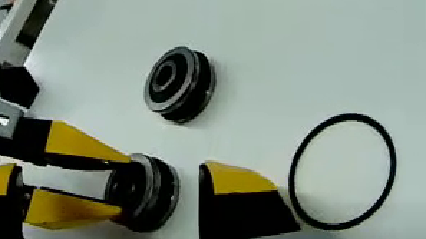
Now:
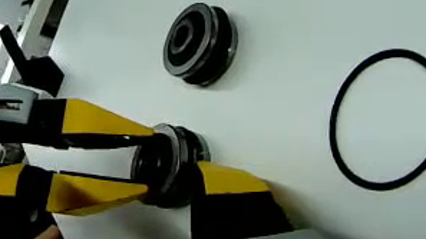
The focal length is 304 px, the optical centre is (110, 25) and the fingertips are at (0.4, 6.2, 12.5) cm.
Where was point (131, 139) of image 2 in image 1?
[108, 164]
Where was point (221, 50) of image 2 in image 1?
[200, 93]
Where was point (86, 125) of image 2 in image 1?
[68, 147]
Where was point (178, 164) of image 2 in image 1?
[150, 192]
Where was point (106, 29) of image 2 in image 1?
[88, 52]
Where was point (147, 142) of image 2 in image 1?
[122, 168]
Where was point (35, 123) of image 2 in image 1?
[18, 139]
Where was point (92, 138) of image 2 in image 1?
[72, 159]
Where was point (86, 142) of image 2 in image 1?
[65, 162]
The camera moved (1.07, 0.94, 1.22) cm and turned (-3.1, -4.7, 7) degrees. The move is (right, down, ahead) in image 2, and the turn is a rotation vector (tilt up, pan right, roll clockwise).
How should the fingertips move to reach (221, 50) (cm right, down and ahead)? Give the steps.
Match in image 1: (200, 93)
Lens distortion: too large to triangulate
Estimated depth ≈ 13.8 cm
Right of the camera ≈ 5.3 cm
Down from the camera ≈ 1.2 cm
Offset = (right, down, depth) - fingertips = (5.3, 1.2, 13.8) - (0.4, 6.2, 12.5) = (4.9, -5.0, 1.3) cm
Is that point where the fingertips would close? no
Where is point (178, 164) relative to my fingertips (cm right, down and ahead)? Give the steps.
Match in image 1: (150, 192)
Lens distortion: too large to triangulate
Estimated depth ≈ 11.7 cm
Right of the camera ≈ 2.8 cm
Down from the camera ≈ 5.9 cm
Offset = (right, down, depth) - fingertips = (2.8, 5.9, 11.7) - (0.4, 6.2, 12.5) = (2.4, -0.3, -0.8) cm
Is that point where the fingertips would close? maybe
